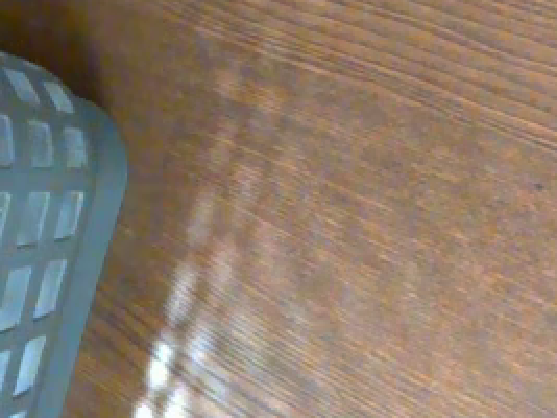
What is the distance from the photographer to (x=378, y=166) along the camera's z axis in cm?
29.2

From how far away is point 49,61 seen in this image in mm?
373

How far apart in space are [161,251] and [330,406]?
11.1cm

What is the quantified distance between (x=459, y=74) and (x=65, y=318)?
21.8 centimetres

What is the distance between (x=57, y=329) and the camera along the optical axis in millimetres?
332

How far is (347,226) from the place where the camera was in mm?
299

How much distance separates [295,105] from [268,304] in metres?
0.09

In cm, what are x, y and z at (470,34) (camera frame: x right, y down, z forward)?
(7.9, -7.2, 27.3)

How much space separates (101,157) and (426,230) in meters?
0.15

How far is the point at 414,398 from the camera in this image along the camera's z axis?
0.945 ft

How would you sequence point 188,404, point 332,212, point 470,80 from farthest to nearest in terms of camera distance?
point 188,404 → point 332,212 → point 470,80

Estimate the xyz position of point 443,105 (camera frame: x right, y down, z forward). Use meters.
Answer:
(0.069, -0.043, 0.279)

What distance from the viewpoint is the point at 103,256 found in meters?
0.35

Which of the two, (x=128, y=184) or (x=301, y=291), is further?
(x=128, y=184)

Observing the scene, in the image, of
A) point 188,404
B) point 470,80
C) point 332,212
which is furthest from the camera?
point 188,404

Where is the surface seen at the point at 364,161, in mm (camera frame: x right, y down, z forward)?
(37, -21, 295)

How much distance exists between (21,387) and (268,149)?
0.15 metres

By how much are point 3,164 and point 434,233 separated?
0.17 m

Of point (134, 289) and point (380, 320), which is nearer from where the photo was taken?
point (380, 320)

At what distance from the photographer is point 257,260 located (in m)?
0.32

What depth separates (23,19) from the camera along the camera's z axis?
381mm

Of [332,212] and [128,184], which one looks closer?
[332,212]

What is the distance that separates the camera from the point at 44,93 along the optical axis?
288 mm
